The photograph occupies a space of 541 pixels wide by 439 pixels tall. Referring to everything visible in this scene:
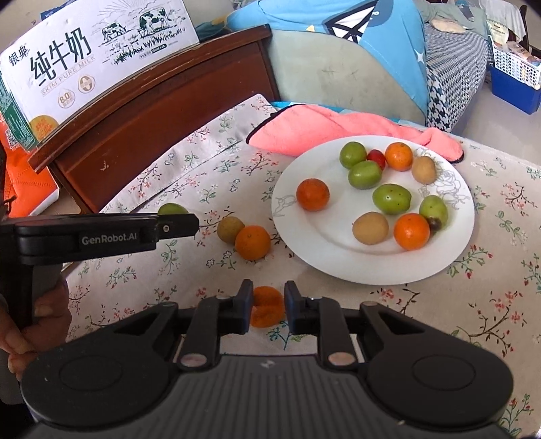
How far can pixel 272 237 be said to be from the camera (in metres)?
0.240

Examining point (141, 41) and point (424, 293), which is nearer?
point (424, 293)

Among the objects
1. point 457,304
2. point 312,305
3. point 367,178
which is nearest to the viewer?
point 312,305

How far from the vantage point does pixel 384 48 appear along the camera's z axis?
10.74 inches

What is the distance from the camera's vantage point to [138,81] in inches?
11.62

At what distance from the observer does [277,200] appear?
25.0 cm

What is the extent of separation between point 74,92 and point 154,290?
0.347 metres

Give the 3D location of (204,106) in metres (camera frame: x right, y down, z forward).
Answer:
(-0.111, -0.216, 0.405)

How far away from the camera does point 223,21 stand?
0.455 metres

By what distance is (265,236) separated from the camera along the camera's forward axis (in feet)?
0.724

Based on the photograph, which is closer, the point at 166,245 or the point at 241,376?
the point at 241,376

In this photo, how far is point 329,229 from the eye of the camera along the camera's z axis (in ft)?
0.721

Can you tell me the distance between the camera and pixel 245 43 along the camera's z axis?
0.379 metres

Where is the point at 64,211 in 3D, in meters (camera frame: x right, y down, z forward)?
(-0.423, -0.034, 0.400)

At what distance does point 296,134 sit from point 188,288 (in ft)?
0.780

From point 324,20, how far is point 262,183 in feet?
0.991

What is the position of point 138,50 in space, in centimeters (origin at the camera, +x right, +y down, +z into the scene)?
(-22.1, -30.6, 31.3)

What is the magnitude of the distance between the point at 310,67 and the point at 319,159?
255 millimetres

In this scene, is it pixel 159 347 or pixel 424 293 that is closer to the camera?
pixel 159 347

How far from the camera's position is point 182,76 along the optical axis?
350mm

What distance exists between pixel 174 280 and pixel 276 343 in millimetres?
125

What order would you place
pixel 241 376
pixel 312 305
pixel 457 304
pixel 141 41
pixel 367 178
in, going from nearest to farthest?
pixel 241 376
pixel 312 305
pixel 457 304
pixel 367 178
pixel 141 41

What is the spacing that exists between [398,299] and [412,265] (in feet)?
0.089
